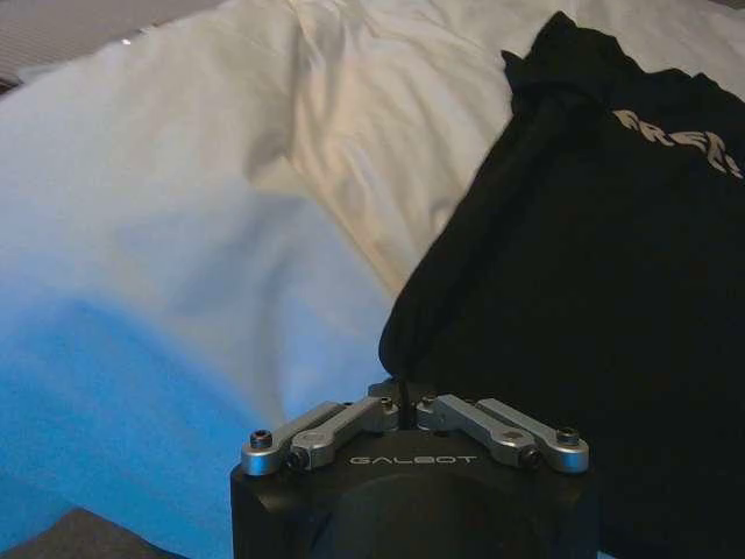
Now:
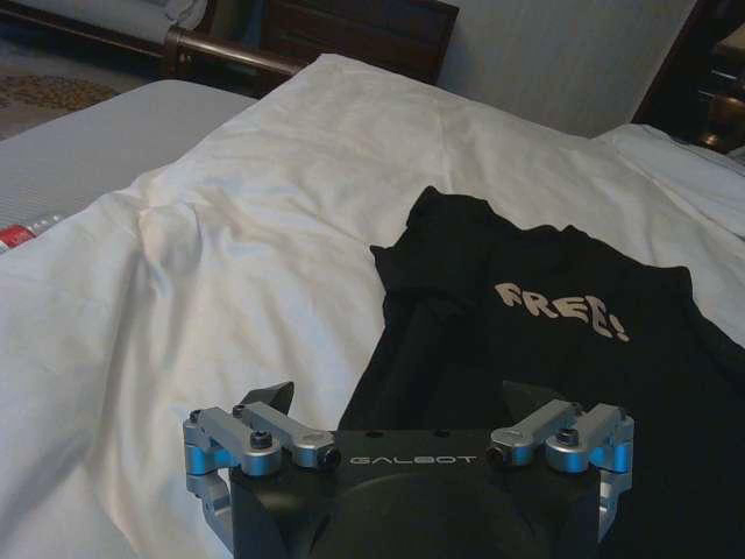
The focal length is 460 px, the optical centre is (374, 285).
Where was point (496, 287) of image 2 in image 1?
[614, 111]
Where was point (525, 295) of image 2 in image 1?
[642, 124]
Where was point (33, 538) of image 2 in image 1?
[268, 178]
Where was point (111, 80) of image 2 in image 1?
out of view
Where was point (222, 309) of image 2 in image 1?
[369, 85]
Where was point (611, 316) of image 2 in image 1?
[728, 157]
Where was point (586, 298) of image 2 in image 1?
[705, 133]
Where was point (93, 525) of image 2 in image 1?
[302, 185]
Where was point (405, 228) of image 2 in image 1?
[530, 51]
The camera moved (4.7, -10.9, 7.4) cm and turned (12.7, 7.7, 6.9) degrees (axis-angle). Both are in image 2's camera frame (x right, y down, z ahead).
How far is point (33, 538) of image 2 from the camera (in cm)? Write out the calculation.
In image 1: (268, 178)
Lens distortion: small
Corrected for the turn = (268, 178) rotated by (-12.7, -7.7, -6.9) degrees = (197, 297)
Parallax in y = 297 - 538 = -241 px
Pixels from centre = 297 - 285 = 12 px
Depth = (focal length * move down - pixels from centre * move ahead) / parallax = (460 * (-10.9) - 12 * 7.4) / (-241) = (-5014 - 88.8) / (-241) = -5102.8 / (-241) = 21.2 cm
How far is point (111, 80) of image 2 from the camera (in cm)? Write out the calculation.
In image 1: out of view, so can't triangulate
Depth by eye ~ 274.4 cm
